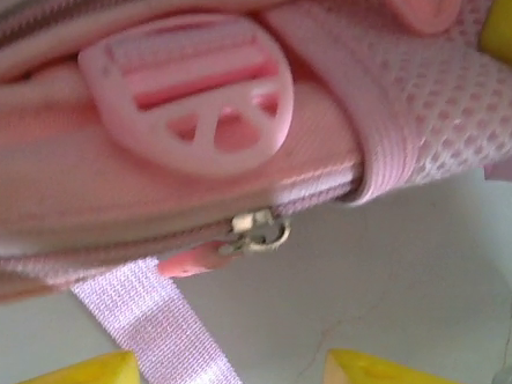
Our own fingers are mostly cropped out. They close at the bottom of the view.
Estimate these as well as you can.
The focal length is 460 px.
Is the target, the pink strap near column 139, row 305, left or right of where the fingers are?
left
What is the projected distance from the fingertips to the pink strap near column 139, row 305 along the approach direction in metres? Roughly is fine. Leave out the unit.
0.07
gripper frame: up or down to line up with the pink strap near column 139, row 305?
down
